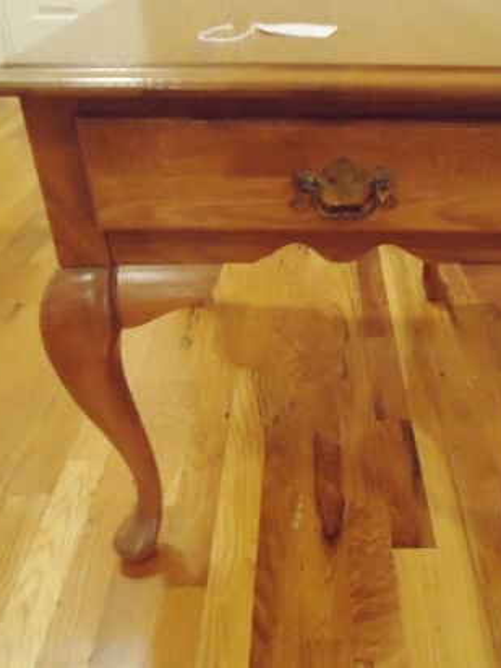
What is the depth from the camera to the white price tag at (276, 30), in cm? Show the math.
Edges: (198, 34), (337, 29)
Actual span parallel to the image plane ≈ 14.6 cm
Span in the image = √((337 - 198)² + (34 - 29)²) = 139 px
Focal length ≈ 630 px
Distance = focal length × actual span / span in the image = 630 × 14.6 / 139 = 66.2 cm
